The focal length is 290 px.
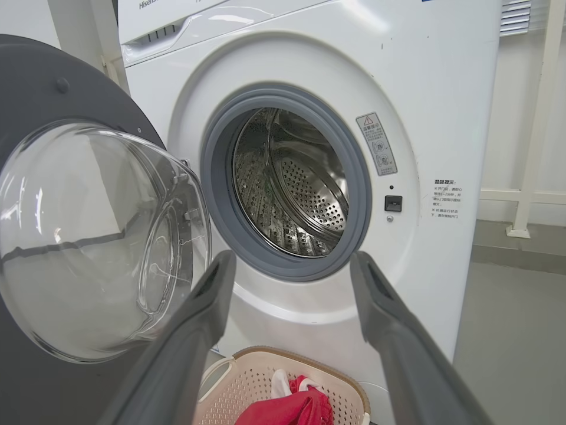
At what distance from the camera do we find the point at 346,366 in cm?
49.3

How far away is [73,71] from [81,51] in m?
1.533

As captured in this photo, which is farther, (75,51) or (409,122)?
(75,51)

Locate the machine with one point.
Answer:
[437, 88]

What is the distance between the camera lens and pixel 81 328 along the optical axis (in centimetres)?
27.5

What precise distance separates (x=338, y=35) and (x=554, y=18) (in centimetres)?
101.3

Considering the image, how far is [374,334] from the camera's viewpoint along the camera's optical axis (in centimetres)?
8.1

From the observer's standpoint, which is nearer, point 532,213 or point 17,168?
point 17,168

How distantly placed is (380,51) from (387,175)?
140mm

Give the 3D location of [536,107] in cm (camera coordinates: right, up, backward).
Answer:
(82.7, 34.3, -94.4)

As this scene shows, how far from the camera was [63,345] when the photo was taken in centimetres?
25.7

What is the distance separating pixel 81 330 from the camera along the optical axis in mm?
274

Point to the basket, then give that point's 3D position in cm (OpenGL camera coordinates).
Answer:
[254,383], at (-6.1, -35.9, -57.6)

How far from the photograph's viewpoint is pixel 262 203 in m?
0.823

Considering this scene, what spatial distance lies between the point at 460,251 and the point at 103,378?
433 millimetres

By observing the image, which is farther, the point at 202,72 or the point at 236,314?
the point at 236,314

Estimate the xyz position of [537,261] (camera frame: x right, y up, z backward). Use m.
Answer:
(0.876, -0.168, -0.960)

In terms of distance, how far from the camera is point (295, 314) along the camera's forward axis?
1.754 ft

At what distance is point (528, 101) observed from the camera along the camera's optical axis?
1067 mm
